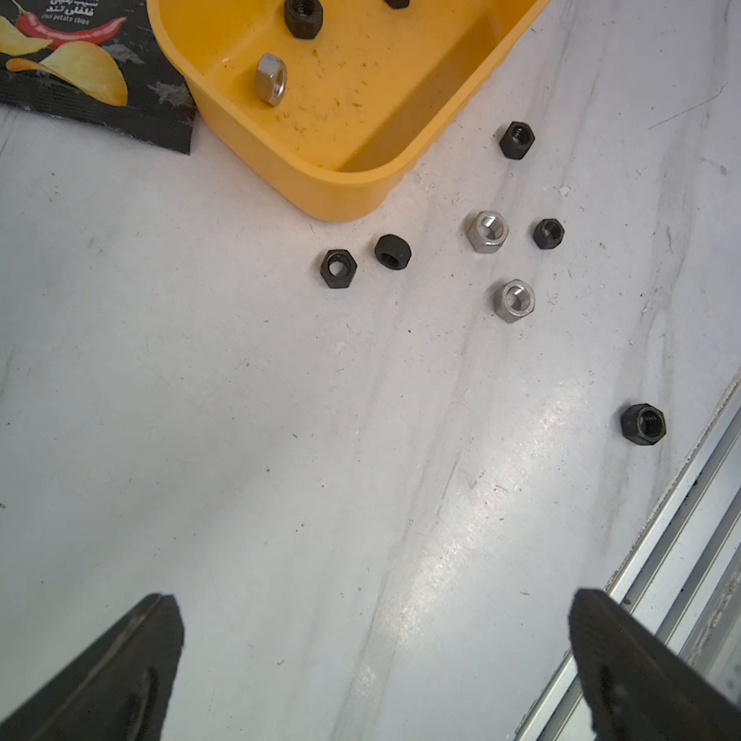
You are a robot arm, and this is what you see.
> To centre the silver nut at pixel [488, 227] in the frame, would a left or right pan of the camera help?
Right
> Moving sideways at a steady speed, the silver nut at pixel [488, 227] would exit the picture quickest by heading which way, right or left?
Right
